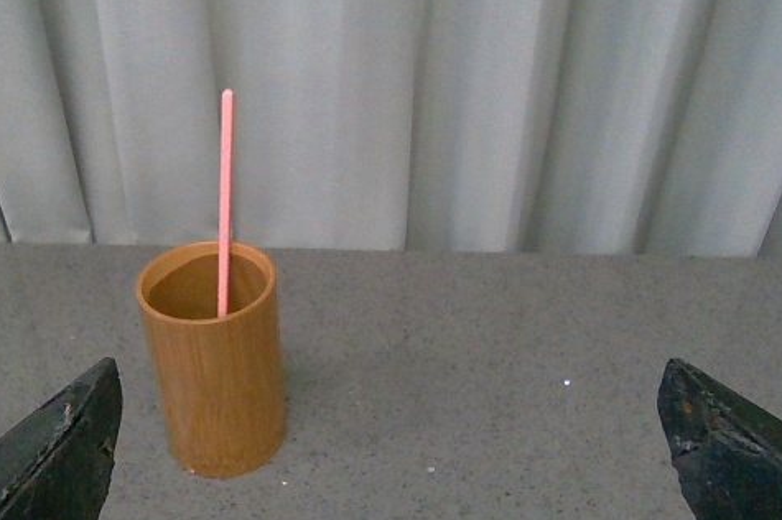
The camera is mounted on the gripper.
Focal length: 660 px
Prompt: distance from camera to the cup @ (218, 364)? Use millimeters. No need to be exact.
Response: approximately 366 millimeters

Prompt: How wide is the cup @ (218, 364) where the fingers would close on it? Use millimeters. No need to be exact.
Response: approximately 73 millimeters

Prompt: Actual length of the cup @ (218, 364), please. Use millimeters. No need to be exact.
Response: approximately 149 millimeters

